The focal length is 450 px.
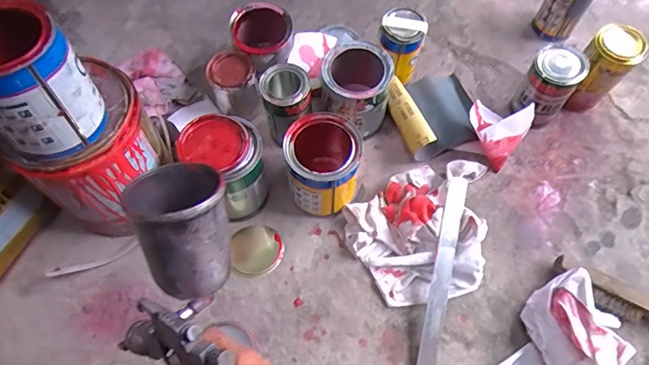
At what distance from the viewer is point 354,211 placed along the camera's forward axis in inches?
25.90

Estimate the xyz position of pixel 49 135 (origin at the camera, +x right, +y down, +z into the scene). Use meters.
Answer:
(-0.265, -0.046, 0.434)

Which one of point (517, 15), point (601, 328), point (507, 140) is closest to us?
point (601, 328)

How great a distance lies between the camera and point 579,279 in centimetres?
57.1

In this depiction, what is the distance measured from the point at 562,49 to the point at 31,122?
0.675 meters

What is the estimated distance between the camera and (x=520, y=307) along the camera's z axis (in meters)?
0.621

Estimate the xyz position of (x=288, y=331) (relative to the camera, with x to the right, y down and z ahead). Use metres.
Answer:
(-0.047, 0.198, 0.598)

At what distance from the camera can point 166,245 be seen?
0.346 meters

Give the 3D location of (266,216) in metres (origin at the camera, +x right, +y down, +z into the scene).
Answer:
(-0.087, 0.051, 0.673)

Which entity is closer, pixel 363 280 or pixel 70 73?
pixel 70 73

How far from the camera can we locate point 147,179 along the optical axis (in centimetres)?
37.7

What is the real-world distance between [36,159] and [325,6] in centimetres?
57.9

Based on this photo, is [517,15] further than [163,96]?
Yes

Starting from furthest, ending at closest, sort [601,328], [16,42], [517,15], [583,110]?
[517,15]
[583,110]
[601,328]
[16,42]

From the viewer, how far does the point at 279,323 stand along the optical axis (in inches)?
23.62

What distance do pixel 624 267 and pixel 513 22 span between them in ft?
1.543

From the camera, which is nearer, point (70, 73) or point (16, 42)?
point (70, 73)

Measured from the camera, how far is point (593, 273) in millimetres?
613

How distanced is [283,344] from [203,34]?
55.3 centimetres

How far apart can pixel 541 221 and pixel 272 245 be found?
41.5 cm

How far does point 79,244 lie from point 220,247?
0.367m

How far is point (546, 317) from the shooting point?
58.3 cm

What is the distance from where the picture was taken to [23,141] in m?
0.436
